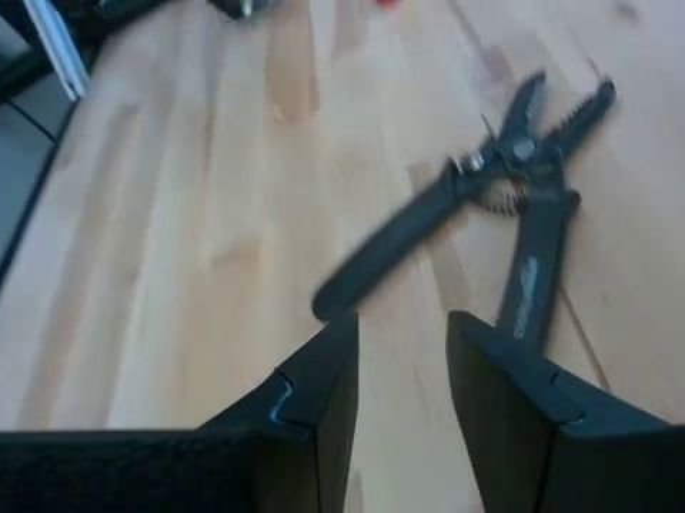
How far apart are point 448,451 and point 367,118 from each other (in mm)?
188

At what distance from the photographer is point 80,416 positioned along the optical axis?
0.252 metres

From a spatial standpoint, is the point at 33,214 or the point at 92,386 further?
the point at 33,214

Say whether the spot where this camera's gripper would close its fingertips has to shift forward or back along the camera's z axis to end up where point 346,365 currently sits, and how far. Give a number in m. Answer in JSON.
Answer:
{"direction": "back", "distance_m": 0.030}

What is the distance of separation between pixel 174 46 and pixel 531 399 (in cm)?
50.8

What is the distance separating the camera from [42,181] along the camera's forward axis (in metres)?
0.439

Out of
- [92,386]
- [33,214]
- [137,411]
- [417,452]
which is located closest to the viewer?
[417,452]

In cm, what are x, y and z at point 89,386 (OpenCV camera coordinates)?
(-13.7, 7.1, 26.1)

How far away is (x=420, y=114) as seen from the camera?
253mm

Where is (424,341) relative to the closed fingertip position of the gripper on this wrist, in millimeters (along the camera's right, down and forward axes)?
(15, 16, 75)

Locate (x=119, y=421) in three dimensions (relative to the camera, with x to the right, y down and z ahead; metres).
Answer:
(-0.110, 0.082, 0.238)

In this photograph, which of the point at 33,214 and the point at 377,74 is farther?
the point at 33,214

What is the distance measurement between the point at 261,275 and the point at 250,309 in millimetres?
19

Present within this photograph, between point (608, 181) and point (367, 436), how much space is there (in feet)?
0.456

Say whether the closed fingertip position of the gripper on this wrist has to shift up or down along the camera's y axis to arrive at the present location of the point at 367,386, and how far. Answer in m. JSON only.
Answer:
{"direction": "down", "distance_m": 0.034}

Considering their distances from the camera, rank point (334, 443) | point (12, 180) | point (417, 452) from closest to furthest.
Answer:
1. point (334, 443)
2. point (417, 452)
3. point (12, 180)

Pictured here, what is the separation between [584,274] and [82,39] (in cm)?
62.4

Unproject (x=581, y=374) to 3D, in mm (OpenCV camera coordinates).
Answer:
(80, 39, 150)

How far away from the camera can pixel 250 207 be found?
0.278 m

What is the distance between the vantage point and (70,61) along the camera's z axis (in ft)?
1.713

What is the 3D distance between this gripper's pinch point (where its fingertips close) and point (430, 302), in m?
0.084

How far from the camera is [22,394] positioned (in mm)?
285

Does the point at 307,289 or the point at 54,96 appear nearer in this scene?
the point at 307,289

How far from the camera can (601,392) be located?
0.214ft

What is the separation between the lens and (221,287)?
25.4cm

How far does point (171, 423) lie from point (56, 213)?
0.835 ft

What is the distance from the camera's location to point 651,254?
0.521 feet
